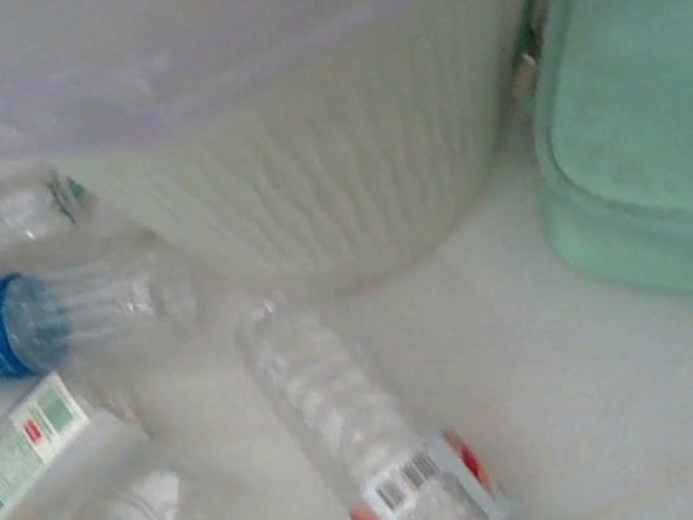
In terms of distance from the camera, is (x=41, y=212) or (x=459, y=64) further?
(x=41, y=212)

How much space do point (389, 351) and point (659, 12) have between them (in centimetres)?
20.7

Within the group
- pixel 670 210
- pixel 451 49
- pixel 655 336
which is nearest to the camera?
pixel 451 49

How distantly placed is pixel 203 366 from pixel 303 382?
0.329 ft

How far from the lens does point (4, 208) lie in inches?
17.79

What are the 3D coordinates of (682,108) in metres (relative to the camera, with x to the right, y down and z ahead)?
(0.142, -0.063, 0.330)

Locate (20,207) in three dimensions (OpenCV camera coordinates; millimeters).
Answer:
(-198, -32, 454)

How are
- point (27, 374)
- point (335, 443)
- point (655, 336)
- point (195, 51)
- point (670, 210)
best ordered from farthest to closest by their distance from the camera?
point (27, 374)
point (655, 336)
point (335, 443)
point (670, 210)
point (195, 51)

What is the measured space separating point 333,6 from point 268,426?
0.27 metres

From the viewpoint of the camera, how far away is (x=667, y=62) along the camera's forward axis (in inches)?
13.38

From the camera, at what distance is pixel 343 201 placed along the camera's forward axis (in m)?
0.33

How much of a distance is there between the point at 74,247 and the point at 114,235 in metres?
0.03

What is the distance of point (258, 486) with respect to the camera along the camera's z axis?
40.4 centimetres

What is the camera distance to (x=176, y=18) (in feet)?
0.57

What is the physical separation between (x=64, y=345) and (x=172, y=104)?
27.6 cm

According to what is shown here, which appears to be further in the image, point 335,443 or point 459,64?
point 335,443

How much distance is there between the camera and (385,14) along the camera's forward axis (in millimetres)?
208

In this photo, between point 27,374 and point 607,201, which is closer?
point 607,201

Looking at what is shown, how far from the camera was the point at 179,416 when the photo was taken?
16.92 inches

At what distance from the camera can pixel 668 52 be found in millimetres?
342

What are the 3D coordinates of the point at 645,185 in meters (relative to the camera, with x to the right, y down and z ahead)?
(0.124, -0.030, 0.322)

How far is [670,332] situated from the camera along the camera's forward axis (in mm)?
383
